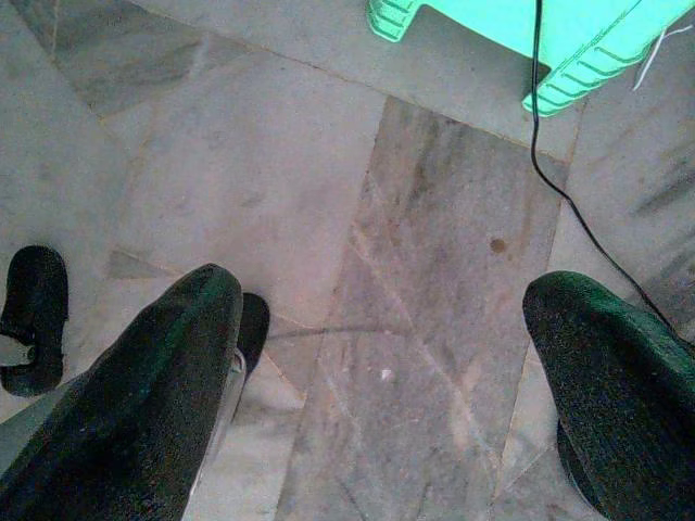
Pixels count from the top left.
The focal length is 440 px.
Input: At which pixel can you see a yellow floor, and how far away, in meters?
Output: No yellow floor in view, so I can't say.
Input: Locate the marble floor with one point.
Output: 433,271
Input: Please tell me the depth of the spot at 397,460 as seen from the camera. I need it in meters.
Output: 0.665m
